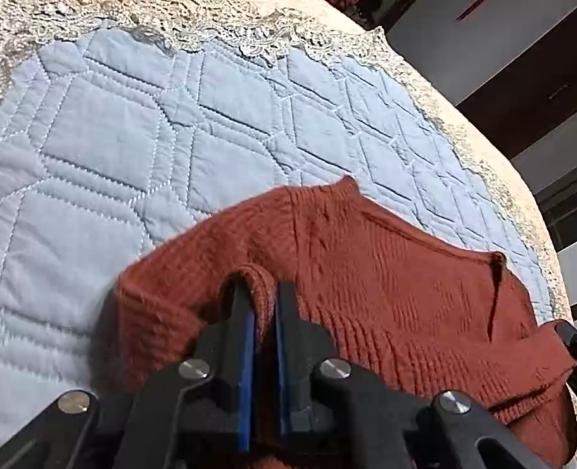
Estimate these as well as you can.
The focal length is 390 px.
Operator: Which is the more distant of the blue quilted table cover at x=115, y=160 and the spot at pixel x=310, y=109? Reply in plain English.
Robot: Probably the spot at pixel x=310, y=109.
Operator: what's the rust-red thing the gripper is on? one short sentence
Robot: It's a piece of fabric, probably a garment.
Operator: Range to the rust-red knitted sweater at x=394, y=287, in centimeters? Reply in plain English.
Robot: 20.7 cm, roughly.
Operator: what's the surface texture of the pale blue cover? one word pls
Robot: Quilted
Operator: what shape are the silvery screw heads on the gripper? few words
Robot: round, like small discs
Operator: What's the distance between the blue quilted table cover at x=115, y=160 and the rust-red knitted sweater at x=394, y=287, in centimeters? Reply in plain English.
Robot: ~15.3 cm
